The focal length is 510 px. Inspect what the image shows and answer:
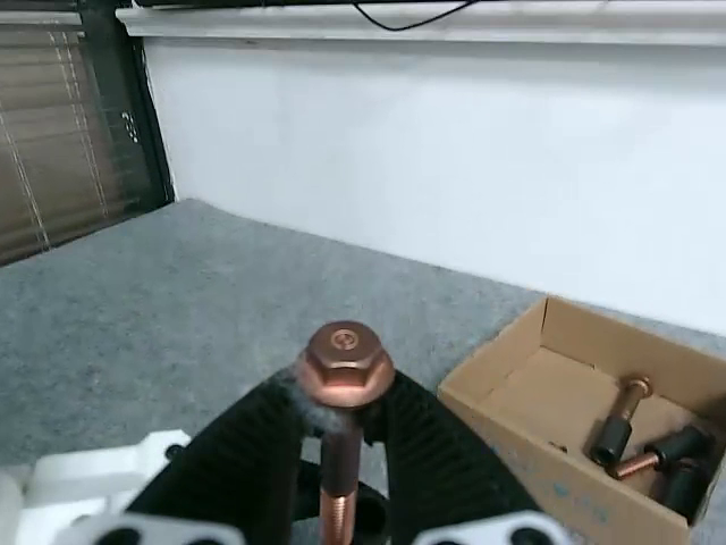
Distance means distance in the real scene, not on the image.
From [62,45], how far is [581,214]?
784 mm

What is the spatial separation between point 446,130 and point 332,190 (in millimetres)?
205

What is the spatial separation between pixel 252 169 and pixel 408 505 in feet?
2.57

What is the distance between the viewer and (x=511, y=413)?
1.346ft

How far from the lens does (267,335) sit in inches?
20.89

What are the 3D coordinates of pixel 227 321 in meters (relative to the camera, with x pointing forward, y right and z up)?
(0.556, -0.163, -0.053)

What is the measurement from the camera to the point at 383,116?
64.2 centimetres

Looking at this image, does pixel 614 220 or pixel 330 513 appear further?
pixel 614 220

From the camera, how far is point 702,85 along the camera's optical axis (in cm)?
43.7

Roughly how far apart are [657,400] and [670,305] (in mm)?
146

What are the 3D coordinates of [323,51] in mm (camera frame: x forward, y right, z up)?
(657, -69, 284)

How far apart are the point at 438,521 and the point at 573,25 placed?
1.649 feet

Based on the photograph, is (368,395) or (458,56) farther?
(458,56)

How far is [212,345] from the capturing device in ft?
1.70

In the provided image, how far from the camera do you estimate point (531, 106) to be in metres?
0.53

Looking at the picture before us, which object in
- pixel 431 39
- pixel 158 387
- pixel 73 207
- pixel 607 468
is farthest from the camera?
pixel 73 207

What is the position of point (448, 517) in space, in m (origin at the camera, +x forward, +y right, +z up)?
(0.082, 0.011, -0.039)

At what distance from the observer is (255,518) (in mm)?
80

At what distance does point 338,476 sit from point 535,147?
486mm

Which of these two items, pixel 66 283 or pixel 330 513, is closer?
pixel 330 513

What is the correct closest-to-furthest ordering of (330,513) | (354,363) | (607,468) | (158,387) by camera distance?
1. (354,363)
2. (330,513)
3. (607,468)
4. (158,387)

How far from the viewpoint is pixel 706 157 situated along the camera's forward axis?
17.89 inches

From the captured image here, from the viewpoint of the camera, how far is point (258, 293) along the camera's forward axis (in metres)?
0.61
